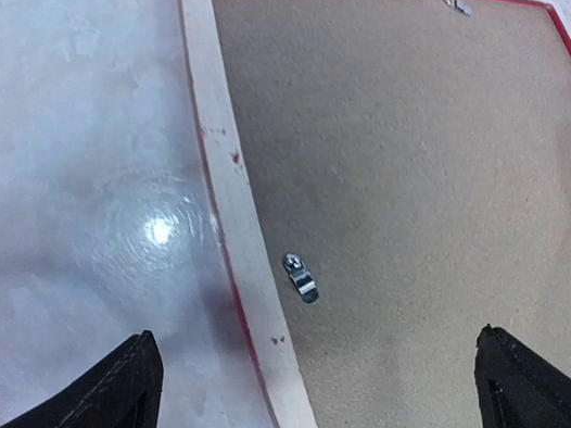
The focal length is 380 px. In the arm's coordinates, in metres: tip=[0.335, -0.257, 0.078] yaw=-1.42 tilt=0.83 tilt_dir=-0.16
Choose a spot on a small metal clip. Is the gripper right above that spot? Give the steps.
Small metal clip: pixel (294, 265)
Going straight down, the gripper lands at: (273, 337)
Gap right in the image ≈ 0.012 m
Gap up in the image ≈ 0.031 m
Image right, in the arm's axes = (cos(yaw), sin(yaw)) = (cos(-1.42), sin(-1.42)) = (0.150, -0.989)
Image up, in the arm's axes = (-sin(yaw), cos(yaw)) = (0.989, 0.150)
Move = gap right × image right + gap up × image up = 0.012 × (0.150, -0.989) + 0.031 × (0.989, 0.150) = (0.032, -0.007) m
New position = tip + move = (0.335, -0.257) + (0.032, -0.007) = (0.367, -0.264) m
Length of the move = √(0.032² + (-0.007)²) = 0.033 m
Lined up (within 0.02 m)? 0.033 ≥ 0.02, so no
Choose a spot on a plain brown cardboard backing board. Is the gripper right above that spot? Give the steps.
Plain brown cardboard backing board: pixel (422, 155)
Going straight down, the gripper lands at: (273, 337)
Gap right in the image ≈ 0.081 m
Gap up in the image ≈ 0.087 m
Image right, in the arm's axes = (cos(yaw), sin(yaw)) = (cos(-1.42), sin(-1.42)) = (0.150, -0.989)
Image up, in the arm's axes = (-sin(yaw), cos(yaw)) = (0.989, 0.150)
Move = gap right × image right + gap up × image up = 0.081 × (0.150, -0.989) + 0.087 × (0.989, 0.150) = (0.098, -0.067) m
New position = tip + move = (0.335, -0.257) + (0.098, -0.067) = (0.433, -0.324) m
Length of the move = √(0.098² + (-0.067)²) = 0.119 m
Lined up (within 0.02 m)? 0.119 ≥ 0.02, so no
